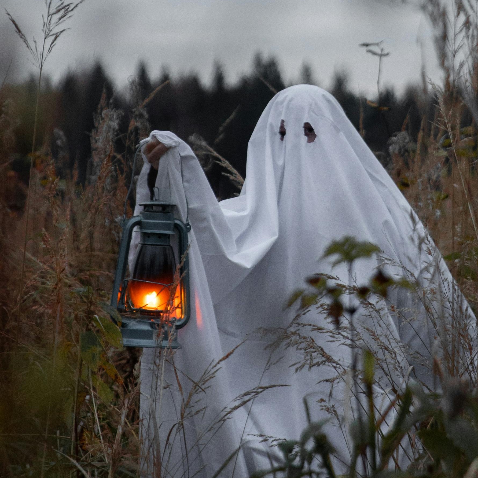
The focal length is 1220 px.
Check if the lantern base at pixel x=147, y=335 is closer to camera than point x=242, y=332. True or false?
true
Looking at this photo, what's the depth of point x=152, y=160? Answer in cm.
314.0 cm
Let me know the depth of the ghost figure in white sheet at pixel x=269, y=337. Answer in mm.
3430 mm
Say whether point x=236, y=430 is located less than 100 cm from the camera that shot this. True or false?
false
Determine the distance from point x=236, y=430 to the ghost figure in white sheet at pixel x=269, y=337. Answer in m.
0.424 m
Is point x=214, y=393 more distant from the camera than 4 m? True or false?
false
